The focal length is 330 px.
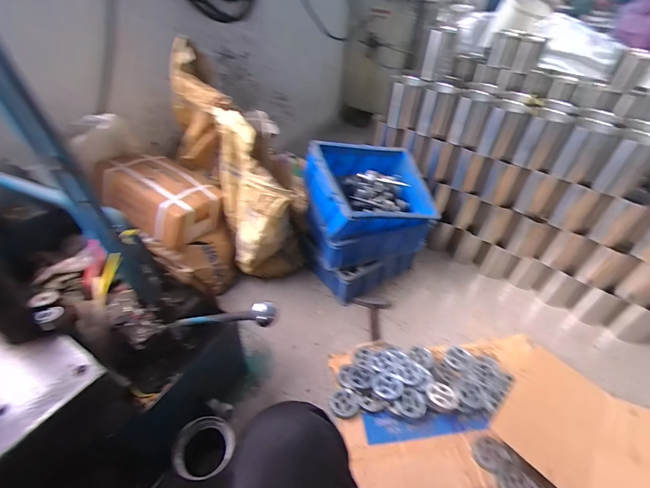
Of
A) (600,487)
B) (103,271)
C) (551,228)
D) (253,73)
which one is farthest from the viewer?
(253,73)

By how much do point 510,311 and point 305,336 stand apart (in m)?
0.874

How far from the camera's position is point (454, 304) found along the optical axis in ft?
4.380

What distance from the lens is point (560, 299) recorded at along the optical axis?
50.88 inches

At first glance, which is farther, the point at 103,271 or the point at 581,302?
the point at 581,302

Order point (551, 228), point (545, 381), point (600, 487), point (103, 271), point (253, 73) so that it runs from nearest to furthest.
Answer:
point (103, 271) < point (600, 487) < point (545, 381) < point (551, 228) < point (253, 73)

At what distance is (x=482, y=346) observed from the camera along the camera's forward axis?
1.134 metres

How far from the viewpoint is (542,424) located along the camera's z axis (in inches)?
36.52

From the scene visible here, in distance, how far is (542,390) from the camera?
1.011 meters

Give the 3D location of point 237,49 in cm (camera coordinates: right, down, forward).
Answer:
(-41.6, -92.4, 158.7)

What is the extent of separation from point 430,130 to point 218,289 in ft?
3.336

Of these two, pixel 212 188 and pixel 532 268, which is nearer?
pixel 212 188

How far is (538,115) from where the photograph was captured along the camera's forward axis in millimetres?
1088

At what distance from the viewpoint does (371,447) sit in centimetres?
89.0

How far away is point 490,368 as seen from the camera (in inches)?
39.73

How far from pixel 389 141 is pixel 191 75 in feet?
2.575

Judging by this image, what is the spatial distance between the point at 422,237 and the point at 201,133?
85.1cm

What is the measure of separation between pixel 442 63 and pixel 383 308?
0.961 meters

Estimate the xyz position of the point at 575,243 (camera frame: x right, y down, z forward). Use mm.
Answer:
(880, -3, 1172)

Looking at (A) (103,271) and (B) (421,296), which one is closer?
(A) (103,271)

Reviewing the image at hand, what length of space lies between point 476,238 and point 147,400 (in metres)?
1.261

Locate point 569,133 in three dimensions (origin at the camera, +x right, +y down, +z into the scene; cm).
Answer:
(76.3, -34.4, 104.2)

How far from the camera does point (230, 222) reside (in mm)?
1176
